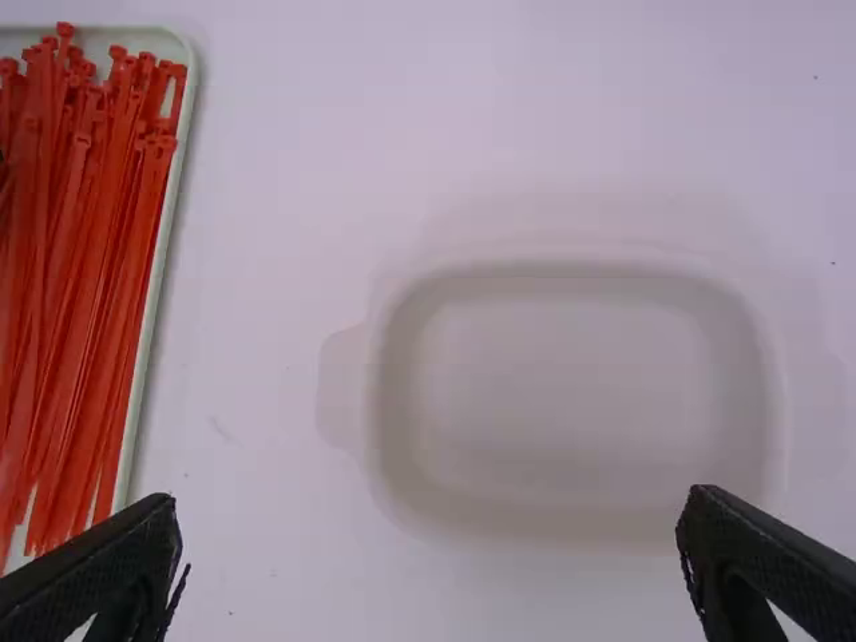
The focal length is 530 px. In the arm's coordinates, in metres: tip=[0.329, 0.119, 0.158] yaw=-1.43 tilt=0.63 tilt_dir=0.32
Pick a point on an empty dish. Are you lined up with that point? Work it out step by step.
Empty dish: at (567, 388)
Where the gripper would land if lowered vertically: (482, 449)
Error right in the picture ≈ 0.047 m
Error up in the picture ≈ 0.032 m
Picture right, in the arm's axes = (cos(yaw), sin(yaw)) = (cos(-1.43), sin(-1.43)) = (0.140, -0.990)
Picture up, in the arm's axes = (-sin(yaw), cos(yaw)) = (0.990, 0.140)
Move = error right × picture right + error up × picture up = 0.047 × (0.140, -0.990) + 0.032 × (0.990, 0.140) = (0.038, -0.042) m
Goal = tip + move = (0.329, 0.119) + (0.038, -0.042) = (0.367, 0.077) m
Distance to move = √(0.038² + (-0.042)²) = 0.057 m
Lined up (within 0.02 m)? 0.057 ≥ 0.02, so no
